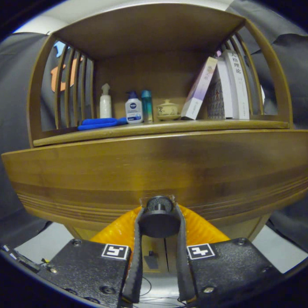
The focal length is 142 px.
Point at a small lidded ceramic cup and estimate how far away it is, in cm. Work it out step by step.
Location: (167, 109)
Edges: (156, 111), (178, 108)
Size in the image = sqrt((178 - 156)**2 + (111 - 108)**2) = 22 px
Actual size ~ 7.1 cm
Distance = focal length * actual size / size in the image = 142 * 7.1 / 22 = 45.8 cm
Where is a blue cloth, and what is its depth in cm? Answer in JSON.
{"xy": [98, 123], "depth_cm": 37.2}
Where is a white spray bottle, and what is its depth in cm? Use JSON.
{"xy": [105, 102], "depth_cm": 45.0}
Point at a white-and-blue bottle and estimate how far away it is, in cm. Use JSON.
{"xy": [133, 108], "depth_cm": 46.0}
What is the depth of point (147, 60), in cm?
44.6
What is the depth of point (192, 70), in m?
0.456
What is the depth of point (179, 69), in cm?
45.7
